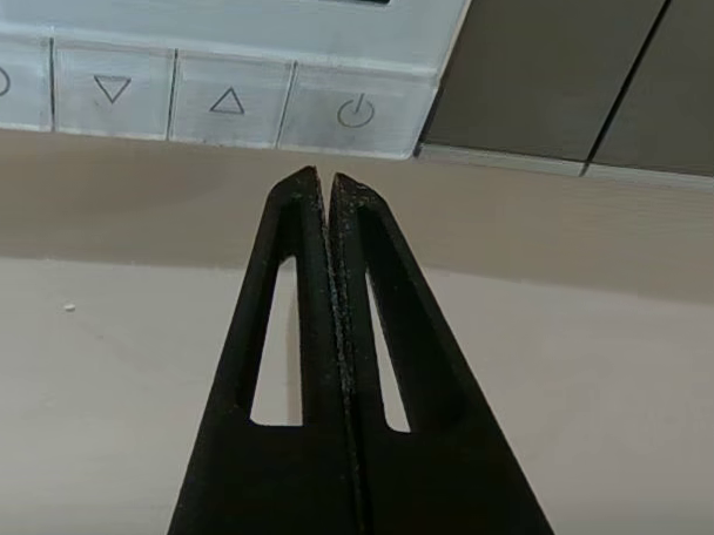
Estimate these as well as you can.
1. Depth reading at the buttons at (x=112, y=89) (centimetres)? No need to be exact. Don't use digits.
Ten centimetres
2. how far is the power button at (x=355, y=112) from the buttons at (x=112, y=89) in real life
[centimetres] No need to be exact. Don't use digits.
Three centimetres
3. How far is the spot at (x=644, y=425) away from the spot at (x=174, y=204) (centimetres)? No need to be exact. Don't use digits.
Fifteen centimetres
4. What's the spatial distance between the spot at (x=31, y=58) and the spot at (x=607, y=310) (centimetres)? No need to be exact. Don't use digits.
Fourteen centimetres
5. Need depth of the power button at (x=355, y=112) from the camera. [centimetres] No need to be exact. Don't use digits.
Eleven centimetres
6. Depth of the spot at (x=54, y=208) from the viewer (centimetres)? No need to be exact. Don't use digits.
Thirteen centimetres
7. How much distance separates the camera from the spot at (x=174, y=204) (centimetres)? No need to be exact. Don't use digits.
Fourteen centimetres
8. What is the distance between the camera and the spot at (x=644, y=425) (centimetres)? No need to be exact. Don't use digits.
Twenty-two centimetres
